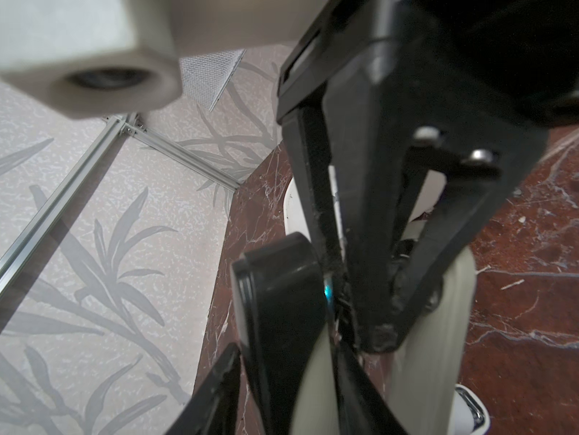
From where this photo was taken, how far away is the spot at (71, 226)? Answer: About 0.54 meters
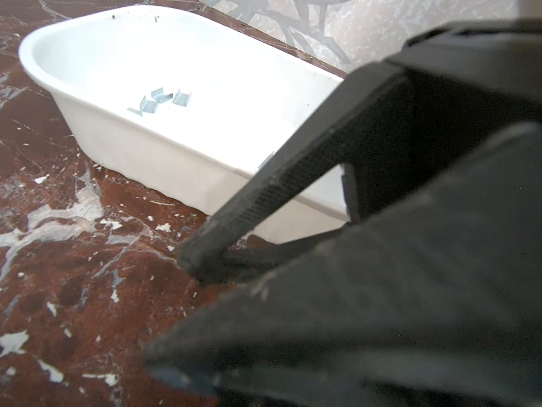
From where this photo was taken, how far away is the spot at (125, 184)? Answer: About 0.16 meters
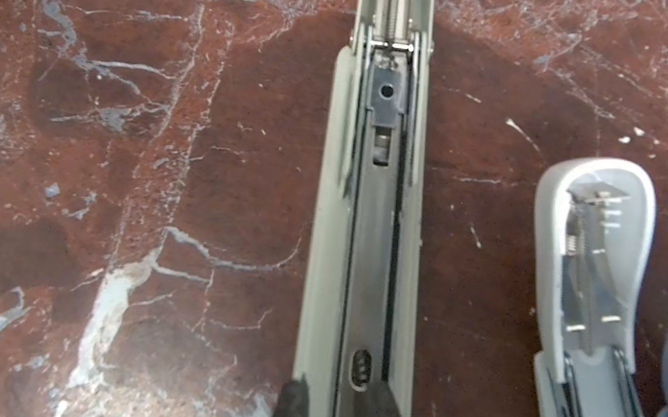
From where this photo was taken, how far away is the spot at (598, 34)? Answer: About 0.17 meters
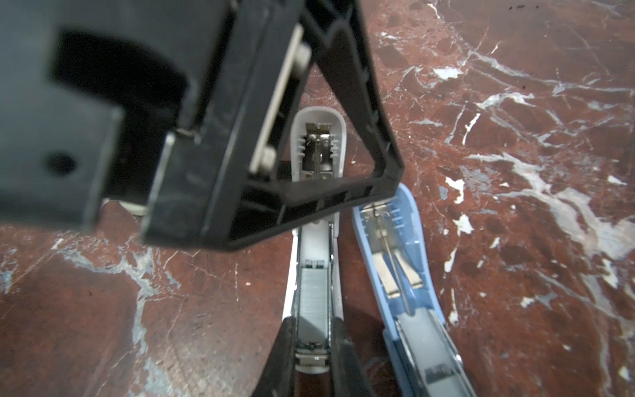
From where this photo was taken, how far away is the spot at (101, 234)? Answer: About 0.14 meters
